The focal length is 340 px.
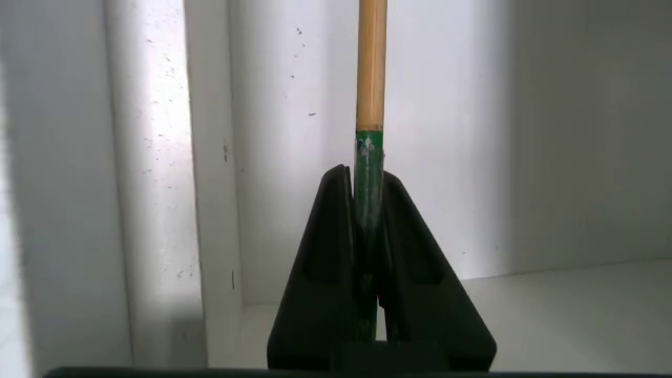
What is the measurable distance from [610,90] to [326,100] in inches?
9.11

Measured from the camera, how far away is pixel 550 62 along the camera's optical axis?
264 mm

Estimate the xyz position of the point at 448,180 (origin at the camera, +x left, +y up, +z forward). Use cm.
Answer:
(-8.3, 0.5, 25.1)

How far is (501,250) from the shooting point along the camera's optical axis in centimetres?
26.0

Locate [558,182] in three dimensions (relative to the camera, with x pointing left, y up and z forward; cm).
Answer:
(-17.5, 0.4, 26.8)

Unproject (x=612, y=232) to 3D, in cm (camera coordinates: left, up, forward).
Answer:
(-22.6, -3.7, 27.8)

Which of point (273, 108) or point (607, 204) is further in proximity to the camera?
point (607, 204)

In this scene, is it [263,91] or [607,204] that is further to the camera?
[607,204]

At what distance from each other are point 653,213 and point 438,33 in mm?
235

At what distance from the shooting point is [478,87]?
254 millimetres

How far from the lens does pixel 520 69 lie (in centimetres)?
26.0

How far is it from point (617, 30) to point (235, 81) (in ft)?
0.980

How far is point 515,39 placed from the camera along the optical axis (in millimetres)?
258

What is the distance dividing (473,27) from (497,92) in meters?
0.051

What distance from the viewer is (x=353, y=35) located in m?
0.232

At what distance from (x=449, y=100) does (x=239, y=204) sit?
165 millimetres

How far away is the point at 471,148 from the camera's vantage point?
0.254 metres

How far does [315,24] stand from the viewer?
8.96 inches

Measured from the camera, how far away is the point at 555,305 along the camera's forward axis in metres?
0.219

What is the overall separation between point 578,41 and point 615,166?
105mm
